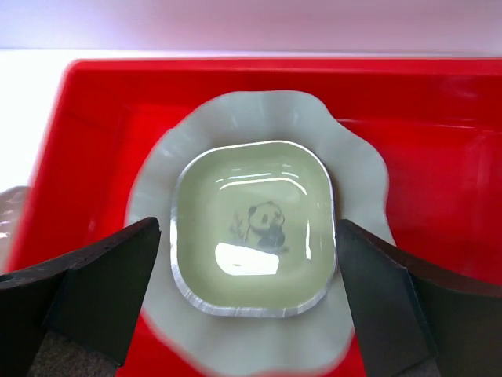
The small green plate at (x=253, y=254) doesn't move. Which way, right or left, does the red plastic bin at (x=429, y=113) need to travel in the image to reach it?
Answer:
left
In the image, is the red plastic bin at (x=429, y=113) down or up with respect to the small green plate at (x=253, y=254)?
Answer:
up
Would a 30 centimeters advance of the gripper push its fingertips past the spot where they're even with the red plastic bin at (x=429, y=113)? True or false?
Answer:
true
